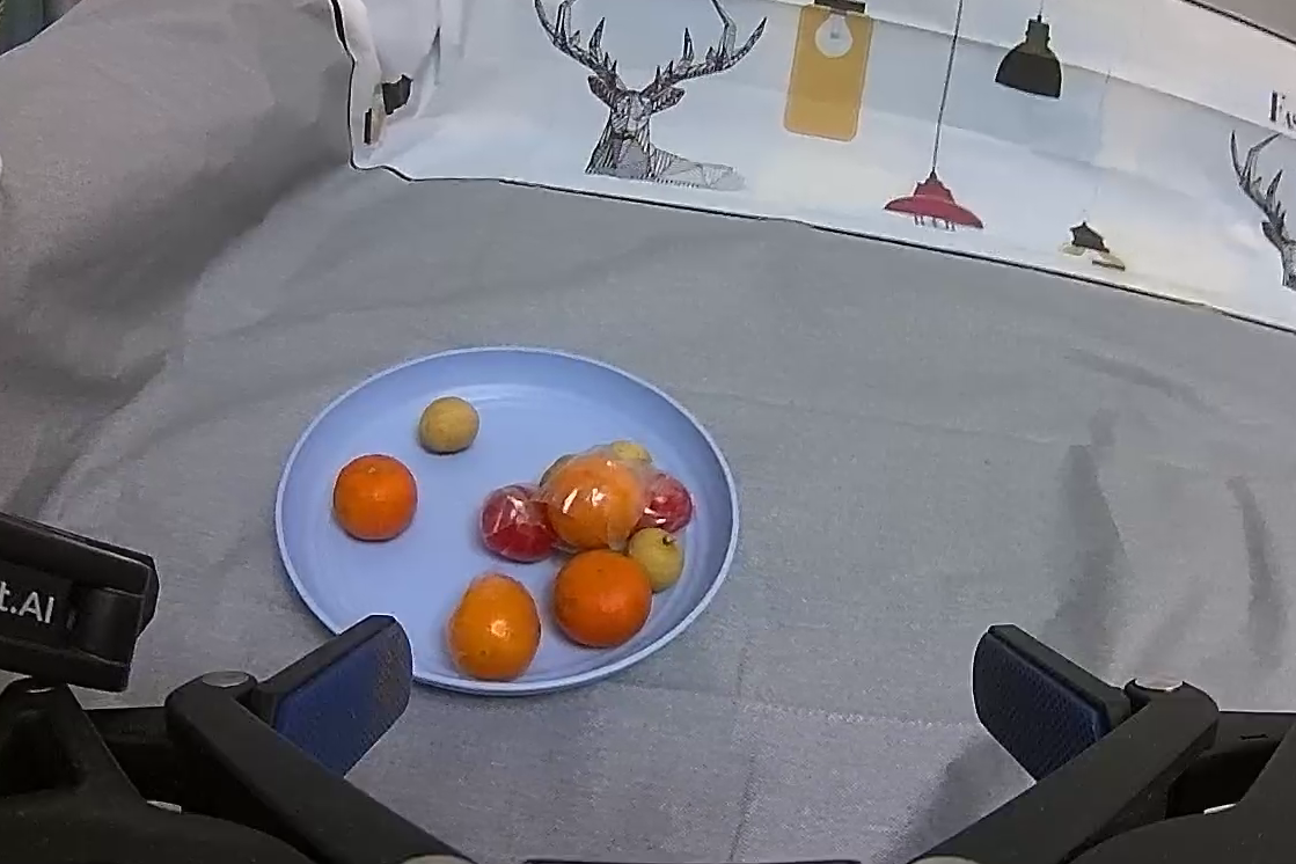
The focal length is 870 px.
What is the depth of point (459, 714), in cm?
30.1
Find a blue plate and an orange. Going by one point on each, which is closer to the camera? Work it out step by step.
Blue plate: at (544, 403), depth ~ 42.5 cm
Orange: at (602, 591), depth ~ 32.2 cm
Depths: 32.2 < 42.5
Closer to the camera: orange
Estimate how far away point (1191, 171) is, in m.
0.647
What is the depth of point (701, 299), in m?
0.529
